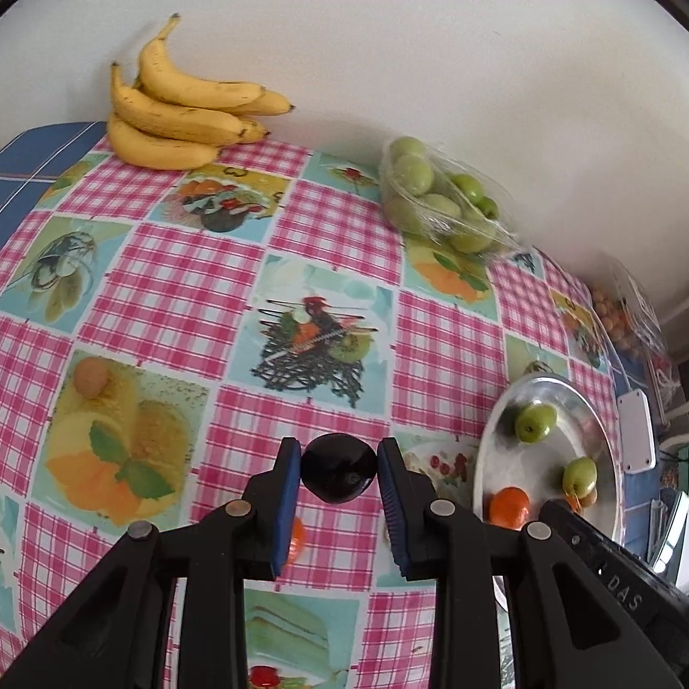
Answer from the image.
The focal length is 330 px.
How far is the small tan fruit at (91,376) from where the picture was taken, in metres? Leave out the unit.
0.168
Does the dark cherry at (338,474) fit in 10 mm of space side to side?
no
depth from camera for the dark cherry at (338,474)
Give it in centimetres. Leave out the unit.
11.3
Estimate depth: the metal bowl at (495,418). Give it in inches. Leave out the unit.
8.9
